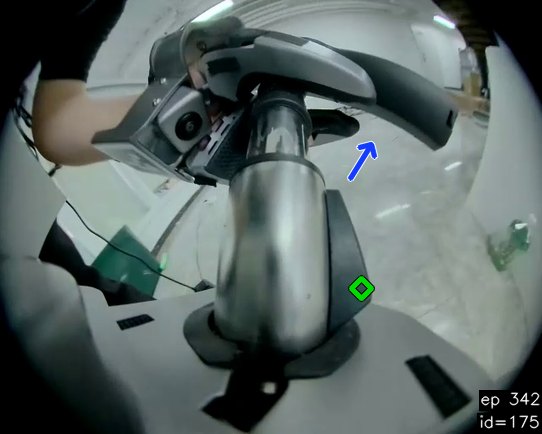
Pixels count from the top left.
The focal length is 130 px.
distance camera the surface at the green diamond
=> 11.1 centimetres
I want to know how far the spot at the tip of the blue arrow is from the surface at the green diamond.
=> 116.9 centimetres
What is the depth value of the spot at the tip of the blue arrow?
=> 79.2 centimetres
